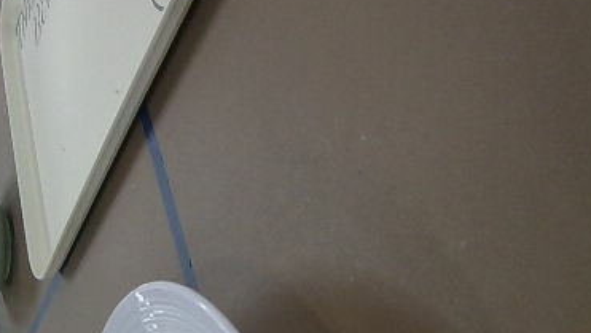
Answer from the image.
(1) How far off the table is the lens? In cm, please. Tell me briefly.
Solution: The camera is 14.4 cm above the table.
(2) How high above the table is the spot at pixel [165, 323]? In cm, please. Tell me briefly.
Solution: Measured up from the table, the spot at pixel [165, 323] is at 3.1 cm.
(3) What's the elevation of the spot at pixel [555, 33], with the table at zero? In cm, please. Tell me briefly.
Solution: Relative to the table, the height of the spot at pixel [555, 33] is 0.0 cm.
